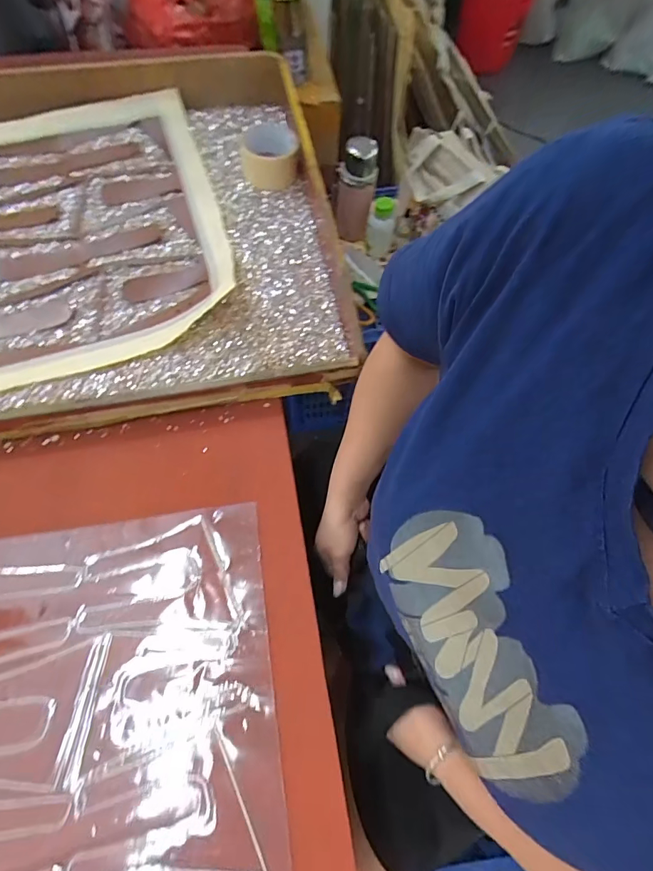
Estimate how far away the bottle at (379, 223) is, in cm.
96.6
